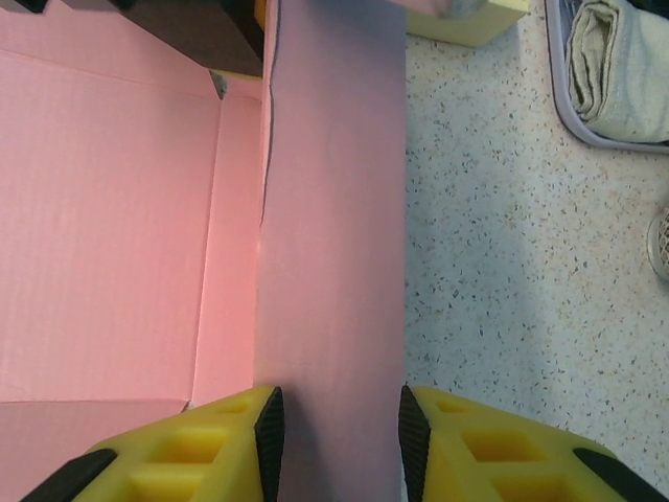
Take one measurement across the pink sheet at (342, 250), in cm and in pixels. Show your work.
Physical size ≈ 3.8 cm
Endpoints: (260, 250), (403, 251)
Size in pixels = sqrt((403 - 260)^2 + (251 - 250)^2) = 143 px
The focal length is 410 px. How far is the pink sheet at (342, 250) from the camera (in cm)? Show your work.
Distance = focal length * physical size / size in pixels = 410 * 3.8 / 143 = 10.9 cm
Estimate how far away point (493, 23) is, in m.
0.23
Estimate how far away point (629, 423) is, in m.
0.27
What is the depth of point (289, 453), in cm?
9.6
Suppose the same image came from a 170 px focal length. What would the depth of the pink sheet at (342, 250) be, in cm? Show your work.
Distance = focal length * physical size / size in pixels = 170 * 3.8 / 143 = 4.5 cm
